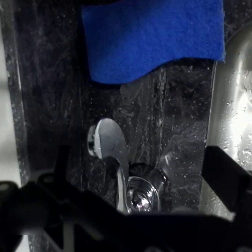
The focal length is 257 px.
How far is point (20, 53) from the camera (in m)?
0.180
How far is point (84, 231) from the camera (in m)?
0.085
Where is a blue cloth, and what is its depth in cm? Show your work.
Position in the image: (152, 38)
Edge pixels: (85, 41), (224, 41)
Span in the image = 224 - 85 = 139 px
Physical span ≈ 11.2 cm
Distance from the camera = focal length * physical span / span in the image = 257 * 11.2 / 139 = 20.7 cm
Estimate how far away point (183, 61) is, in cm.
22.4
